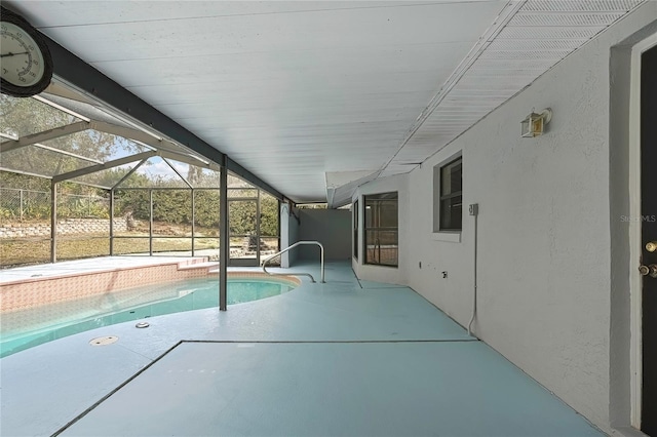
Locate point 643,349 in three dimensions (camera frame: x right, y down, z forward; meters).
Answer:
(1.58, 0.66, 1.54)

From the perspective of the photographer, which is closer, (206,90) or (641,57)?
(641,57)

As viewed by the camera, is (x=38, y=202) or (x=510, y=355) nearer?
(x=510, y=355)

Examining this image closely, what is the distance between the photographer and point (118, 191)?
10.9 meters

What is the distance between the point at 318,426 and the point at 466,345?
1820mm

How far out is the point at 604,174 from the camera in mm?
1645

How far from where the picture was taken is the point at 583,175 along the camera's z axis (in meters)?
1.79

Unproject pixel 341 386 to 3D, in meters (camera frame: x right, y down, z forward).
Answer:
(0.09, 1.18, 2.16)

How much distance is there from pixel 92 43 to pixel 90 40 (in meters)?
0.03

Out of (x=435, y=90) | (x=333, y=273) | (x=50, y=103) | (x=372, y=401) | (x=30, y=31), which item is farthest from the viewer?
(x=333, y=273)

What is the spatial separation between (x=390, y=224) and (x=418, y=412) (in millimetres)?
4809

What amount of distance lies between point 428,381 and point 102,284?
8161 millimetres

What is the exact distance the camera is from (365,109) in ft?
8.91

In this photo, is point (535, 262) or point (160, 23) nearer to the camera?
point (160, 23)

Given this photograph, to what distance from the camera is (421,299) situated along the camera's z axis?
16.1ft

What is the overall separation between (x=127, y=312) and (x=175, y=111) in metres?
4.96

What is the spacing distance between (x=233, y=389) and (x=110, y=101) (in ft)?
7.16

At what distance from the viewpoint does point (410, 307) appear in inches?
173

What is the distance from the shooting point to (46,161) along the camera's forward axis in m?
8.05

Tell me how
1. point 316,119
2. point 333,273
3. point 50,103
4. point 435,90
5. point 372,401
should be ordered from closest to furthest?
point 372,401
point 435,90
point 316,119
point 50,103
point 333,273

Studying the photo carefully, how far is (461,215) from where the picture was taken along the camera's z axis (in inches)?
148

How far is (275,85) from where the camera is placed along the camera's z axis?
2244mm

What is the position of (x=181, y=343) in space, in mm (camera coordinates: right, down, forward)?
(-1449, 1227, 3020)
